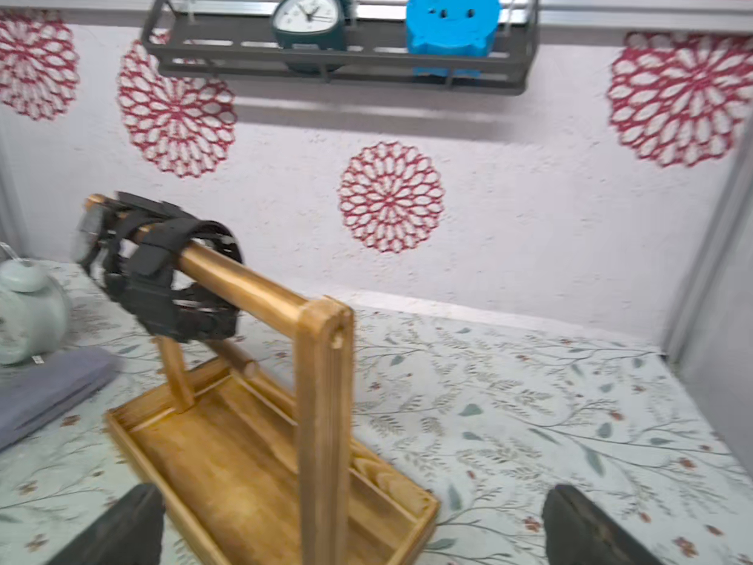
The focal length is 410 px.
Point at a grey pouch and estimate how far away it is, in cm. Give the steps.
Pixel: (14, 408)
Edge pixels: (16, 377), (43, 425)
Span in pixels = sqrt((43 - 16)**2 + (425 - 377)**2) = 55 px
True span ~ 5.9 cm
Depth = focal length * true span / span in pixels = 410 * 5.9 / 55 = 44.0 cm
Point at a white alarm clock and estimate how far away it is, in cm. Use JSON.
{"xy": [10, 302], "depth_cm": 47.5}
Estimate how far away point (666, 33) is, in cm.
51.4
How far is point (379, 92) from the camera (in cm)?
59.5
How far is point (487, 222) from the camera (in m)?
0.629
